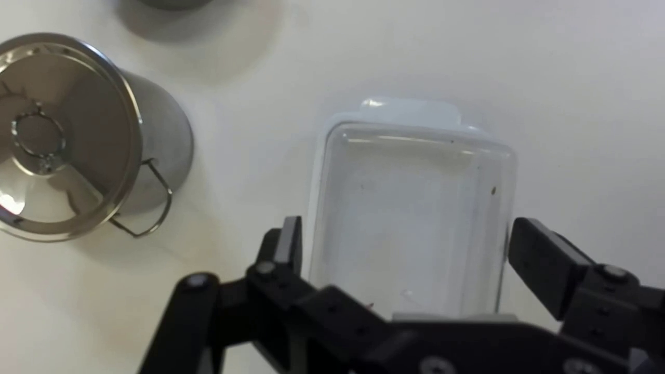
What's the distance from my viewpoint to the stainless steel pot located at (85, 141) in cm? 18.8 cm
